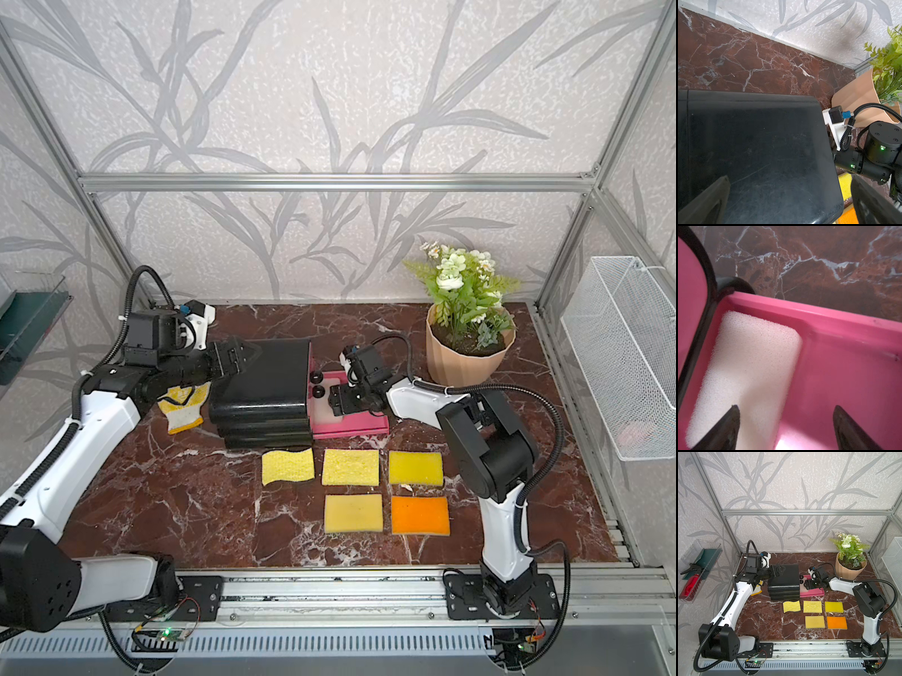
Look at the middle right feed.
For the TCP to aim directly at the pale white sponge located at (749, 361), the required in-plane correction is 2.9cm to the left and 2.8cm up.
Along where the gripper points, the separation between its tips and the pale white sponge located at (749, 361) is 1.9cm.
